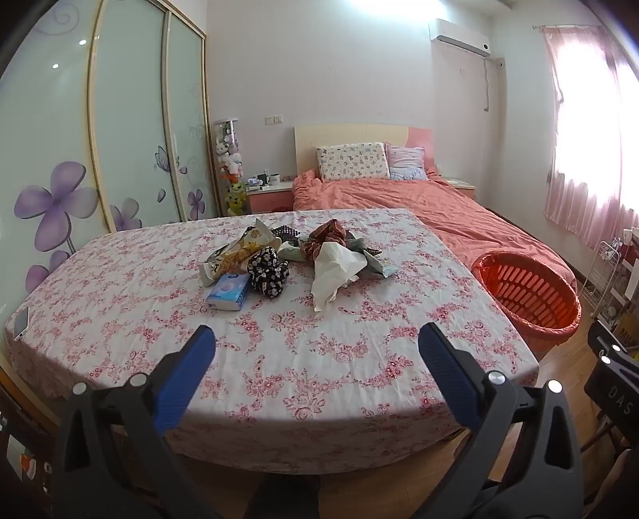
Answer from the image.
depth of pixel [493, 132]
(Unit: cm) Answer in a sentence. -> The distance from the camera to pixel [493, 132] is 222.4 centimeters.
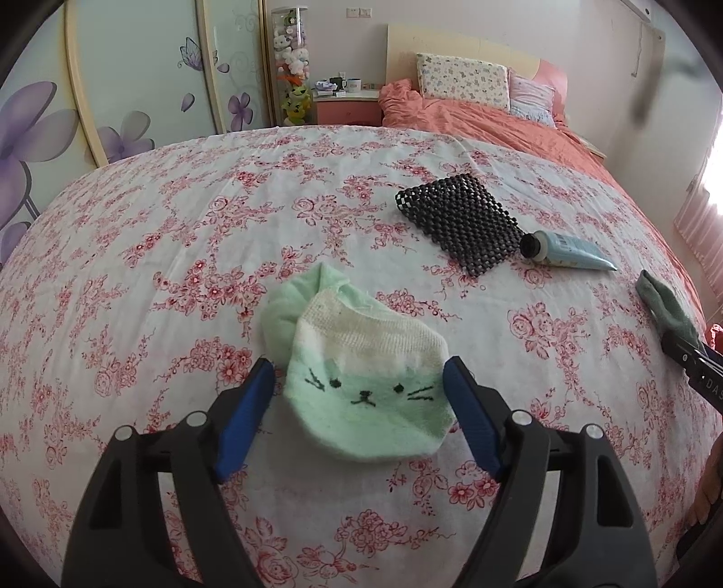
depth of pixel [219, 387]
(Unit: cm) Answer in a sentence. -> The distance from the camera to pixel [219, 387] is 11.4 centimeters.
